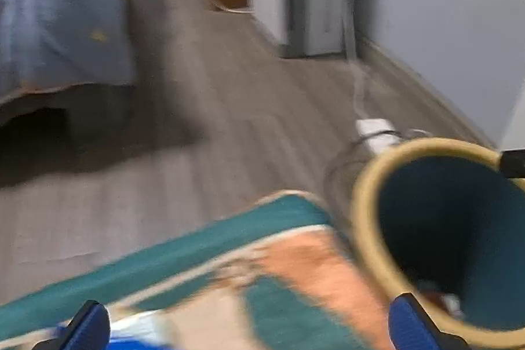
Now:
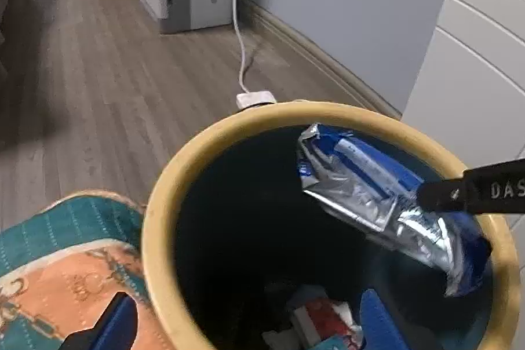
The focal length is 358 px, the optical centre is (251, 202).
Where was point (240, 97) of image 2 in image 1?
[360, 123]
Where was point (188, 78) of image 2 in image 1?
[312, 102]
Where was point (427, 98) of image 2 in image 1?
[518, 136]
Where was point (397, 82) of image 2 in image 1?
[493, 118]
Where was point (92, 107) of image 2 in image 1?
[228, 121]
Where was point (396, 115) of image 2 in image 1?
[490, 146]
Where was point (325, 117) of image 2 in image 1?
[454, 151]
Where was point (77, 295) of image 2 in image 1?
[307, 260]
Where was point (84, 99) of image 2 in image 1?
[219, 114]
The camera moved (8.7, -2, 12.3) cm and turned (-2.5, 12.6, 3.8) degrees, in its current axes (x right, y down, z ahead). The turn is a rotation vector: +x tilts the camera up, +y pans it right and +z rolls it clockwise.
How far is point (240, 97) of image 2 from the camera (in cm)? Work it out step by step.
In image 1: (360, 123)
Lens distortion: too large to triangulate
Depth ≈ 71.3 cm
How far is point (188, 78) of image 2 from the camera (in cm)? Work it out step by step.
In image 1: (312, 102)
Lens distortion: too large to triangulate
Depth ≈ 80.0 cm
